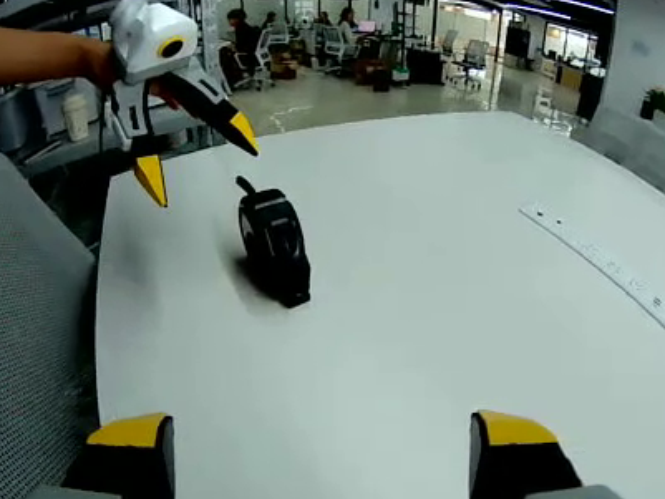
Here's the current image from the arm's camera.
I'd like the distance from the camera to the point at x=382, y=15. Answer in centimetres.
489.8
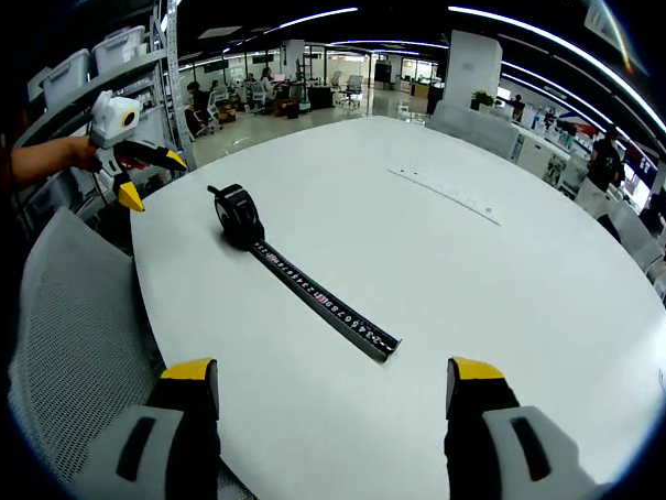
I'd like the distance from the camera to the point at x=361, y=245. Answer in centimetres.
35.1
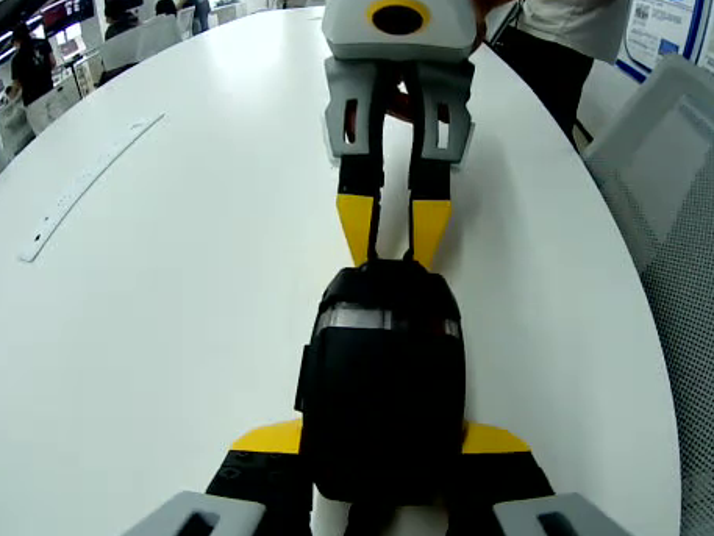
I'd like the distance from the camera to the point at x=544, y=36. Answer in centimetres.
61.8
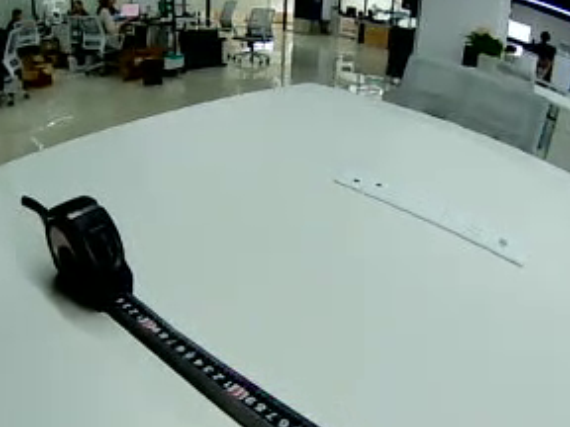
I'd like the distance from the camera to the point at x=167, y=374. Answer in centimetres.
28.5
